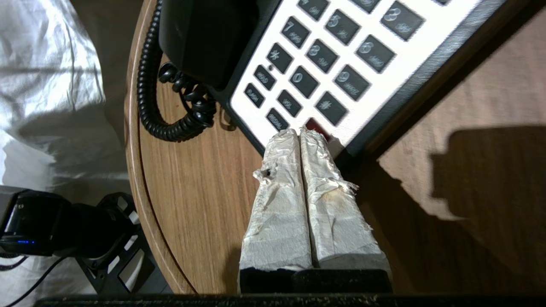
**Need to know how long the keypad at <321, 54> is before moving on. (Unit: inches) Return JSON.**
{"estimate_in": 0.6}

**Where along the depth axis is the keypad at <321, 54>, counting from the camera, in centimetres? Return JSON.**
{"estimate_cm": 13.1}

